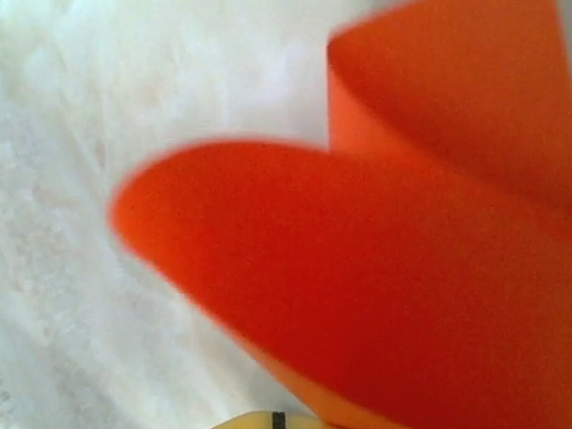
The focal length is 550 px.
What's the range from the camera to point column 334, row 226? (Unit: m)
0.065 m or so.
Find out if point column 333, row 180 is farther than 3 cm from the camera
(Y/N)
Y
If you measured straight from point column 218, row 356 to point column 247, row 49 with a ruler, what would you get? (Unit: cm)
Straight line: 5.7 cm.
